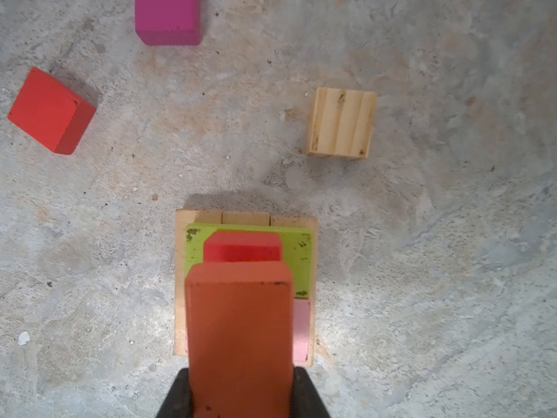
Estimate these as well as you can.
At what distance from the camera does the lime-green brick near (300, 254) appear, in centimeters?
approx. 13.7 centimeters
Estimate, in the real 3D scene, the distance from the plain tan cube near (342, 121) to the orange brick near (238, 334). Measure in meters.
approx. 0.111 meters
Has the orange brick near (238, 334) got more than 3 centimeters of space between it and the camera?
yes
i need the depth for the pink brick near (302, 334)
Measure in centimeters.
approx. 13.9 centimeters
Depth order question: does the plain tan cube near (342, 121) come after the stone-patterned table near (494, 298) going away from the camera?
no
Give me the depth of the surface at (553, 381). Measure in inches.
approx. 7.1 inches
